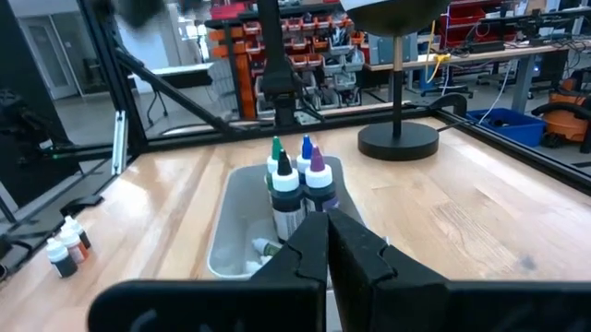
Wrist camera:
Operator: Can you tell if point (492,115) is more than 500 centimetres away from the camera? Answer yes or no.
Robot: no
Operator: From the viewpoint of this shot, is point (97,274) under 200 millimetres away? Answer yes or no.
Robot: no
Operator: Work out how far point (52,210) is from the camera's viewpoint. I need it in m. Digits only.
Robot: 2.379
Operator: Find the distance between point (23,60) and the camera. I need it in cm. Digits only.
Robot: 245.9
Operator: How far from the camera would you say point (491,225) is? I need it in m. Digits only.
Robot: 0.350
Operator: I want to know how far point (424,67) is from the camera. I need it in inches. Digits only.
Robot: 86.7
